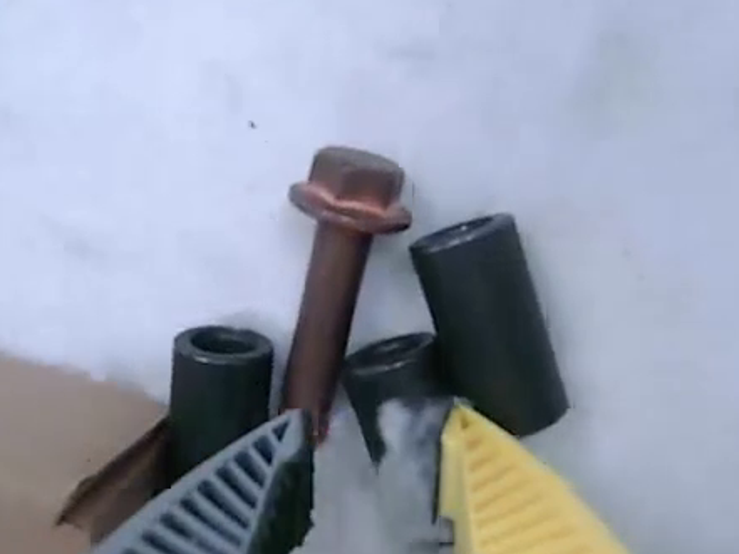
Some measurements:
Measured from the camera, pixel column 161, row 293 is 0.154 m away.
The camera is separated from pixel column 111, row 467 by 0.124 m.
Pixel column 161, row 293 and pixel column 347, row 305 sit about 0.042 m from each other.
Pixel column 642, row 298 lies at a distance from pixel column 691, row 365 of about 0.015 m.
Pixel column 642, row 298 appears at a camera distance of 0.136 m.
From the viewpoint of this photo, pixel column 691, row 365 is 0.136 m away.
